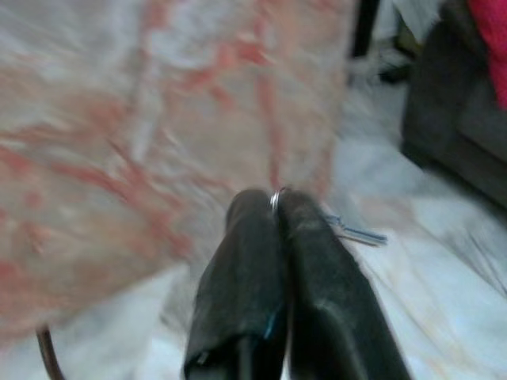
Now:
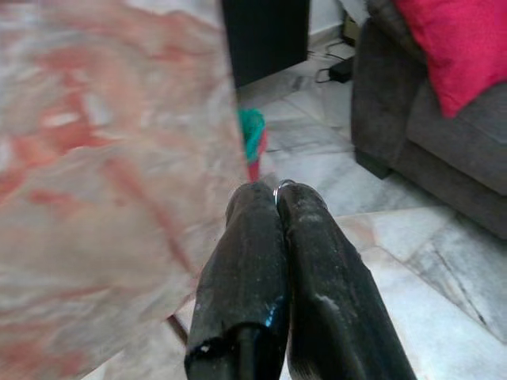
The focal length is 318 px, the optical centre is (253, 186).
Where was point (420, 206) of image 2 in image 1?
[457, 195]
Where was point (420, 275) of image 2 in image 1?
[453, 251]
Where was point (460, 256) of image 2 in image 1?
[492, 241]
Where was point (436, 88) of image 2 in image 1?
[494, 83]
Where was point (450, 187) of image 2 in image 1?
[490, 178]
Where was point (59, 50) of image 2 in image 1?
out of view
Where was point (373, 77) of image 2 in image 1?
[433, 74]
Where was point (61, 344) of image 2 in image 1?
[179, 225]
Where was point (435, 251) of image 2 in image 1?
[468, 234]
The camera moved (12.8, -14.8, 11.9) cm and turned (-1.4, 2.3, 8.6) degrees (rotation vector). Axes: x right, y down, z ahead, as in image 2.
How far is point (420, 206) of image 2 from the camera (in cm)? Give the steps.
In image 1: (457, 195)
Lens distortion: small
Corrected for the turn = (457, 195) rotated by (1.4, -2.3, -8.6) degrees = (438, 158)
Disparity in y = 158 - 206 = -48 px
Pixels from centre = 158 - 186 = -28 px
Depth = (focal length * move down - pixels from centre * move ahead) / disparity = (318 * (-14.8) - (-28) * 11.9) / (-48) = (-4706.4 - (-333.2)) / (-48) = -4373.2 / (-48) = 91.1 cm
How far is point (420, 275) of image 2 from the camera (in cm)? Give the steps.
In image 1: (453, 251)
Lens distortion: small
Corrected for the turn = (453, 251) rotated by (1.4, -2.3, -8.6) degrees = (442, 213)
Disparity in y = 213 - 275 = -62 px
Pixels from centre = 213 - 186 = 27 px
Depth = (focal length * move down - pixels from centre * move ahead) / disparity = (318 * (-14.8) - 27 * 11.9) / (-62) = (-4706.4 - 321.3) / (-62) = -5027.7 / (-62) = 81.1 cm
